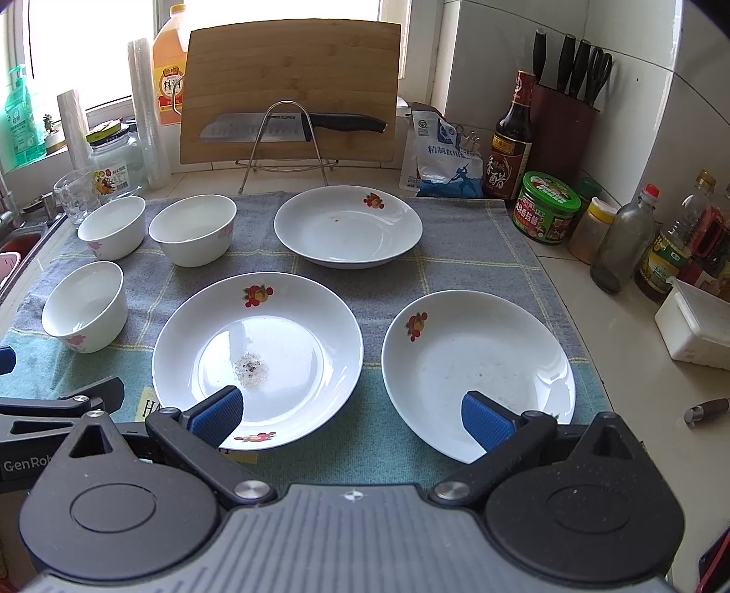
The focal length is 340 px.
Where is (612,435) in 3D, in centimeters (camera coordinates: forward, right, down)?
(6.7, 7.0, 3.3)

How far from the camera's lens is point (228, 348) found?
0.948 ft

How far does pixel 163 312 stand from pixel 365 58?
458 mm

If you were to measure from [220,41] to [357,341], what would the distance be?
1.705 ft

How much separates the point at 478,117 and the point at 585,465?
623 millimetres

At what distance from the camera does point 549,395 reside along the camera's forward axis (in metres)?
0.260

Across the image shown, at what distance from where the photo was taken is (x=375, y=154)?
485mm

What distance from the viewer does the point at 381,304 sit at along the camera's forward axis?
346 millimetres

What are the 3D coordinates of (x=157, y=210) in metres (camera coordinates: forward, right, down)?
(0.459, -0.312, -0.159)

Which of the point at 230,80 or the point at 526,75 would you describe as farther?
the point at 230,80

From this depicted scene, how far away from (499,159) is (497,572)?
0.557m

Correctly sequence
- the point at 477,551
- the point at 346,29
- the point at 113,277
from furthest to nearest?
the point at 346,29 > the point at 113,277 > the point at 477,551

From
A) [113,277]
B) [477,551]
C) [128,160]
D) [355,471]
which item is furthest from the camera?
[128,160]

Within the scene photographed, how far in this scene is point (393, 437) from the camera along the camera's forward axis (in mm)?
250

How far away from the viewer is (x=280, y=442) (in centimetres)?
20.8

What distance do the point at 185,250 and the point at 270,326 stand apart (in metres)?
0.131

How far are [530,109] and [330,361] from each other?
0.478 metres

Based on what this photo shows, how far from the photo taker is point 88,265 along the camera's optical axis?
0.954ft

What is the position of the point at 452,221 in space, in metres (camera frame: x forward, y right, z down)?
(0.467, 0.144, -0.129)

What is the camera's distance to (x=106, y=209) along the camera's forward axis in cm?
38.3

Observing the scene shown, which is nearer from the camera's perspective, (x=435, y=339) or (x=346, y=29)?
(x=435, y=339)

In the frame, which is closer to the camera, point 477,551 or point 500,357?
point 477,551

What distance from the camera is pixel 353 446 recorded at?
0.796 ft
